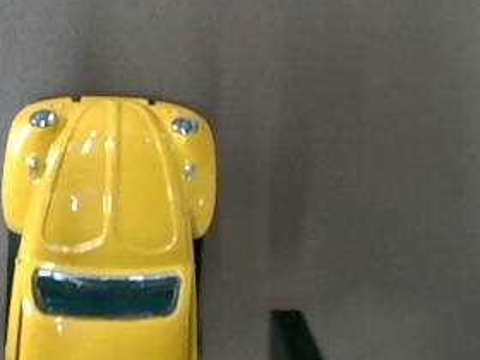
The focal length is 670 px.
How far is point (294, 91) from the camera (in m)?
0.168
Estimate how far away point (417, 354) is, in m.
0.172
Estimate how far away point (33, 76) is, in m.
0.162
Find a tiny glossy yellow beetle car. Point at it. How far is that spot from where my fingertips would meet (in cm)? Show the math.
Where the fingertips would meet: at (114, 334), depth: about 16.4 cm
Tiny glossy yellow beetle car: at (103, 290), depth: about 13.5 cm
Forward = object depth - fingertip depth = 13.5 - 16.4 = -2.9 cm
Right of the fingertips: about 0.0 cm
Down from the fingertips: about -2.0 cm
Straight-line distance = sqrt(forward^2 + right^2 + down^2) = sqrt((-2.9)^2 + 0.0^2 + (-2.0)^2) = 3.5 cm
